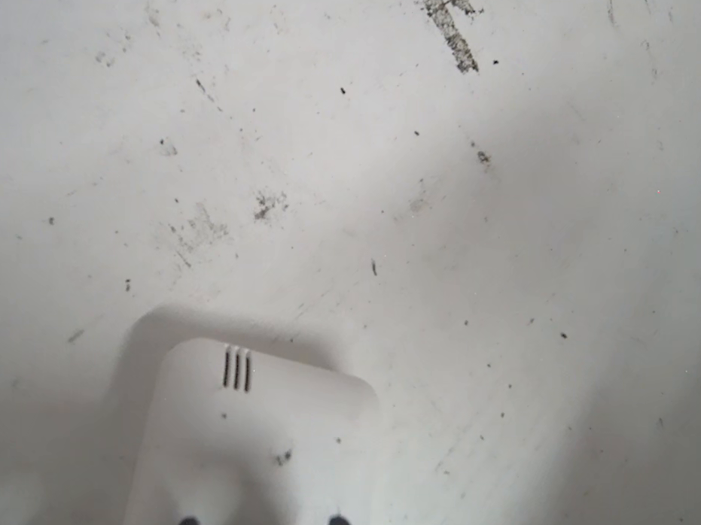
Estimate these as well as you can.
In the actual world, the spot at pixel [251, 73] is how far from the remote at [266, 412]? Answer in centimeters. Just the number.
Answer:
8.9
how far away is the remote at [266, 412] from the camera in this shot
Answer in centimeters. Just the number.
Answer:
10.7
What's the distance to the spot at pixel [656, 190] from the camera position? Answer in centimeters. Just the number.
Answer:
23.3
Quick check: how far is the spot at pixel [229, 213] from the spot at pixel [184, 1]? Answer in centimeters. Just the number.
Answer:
6.0
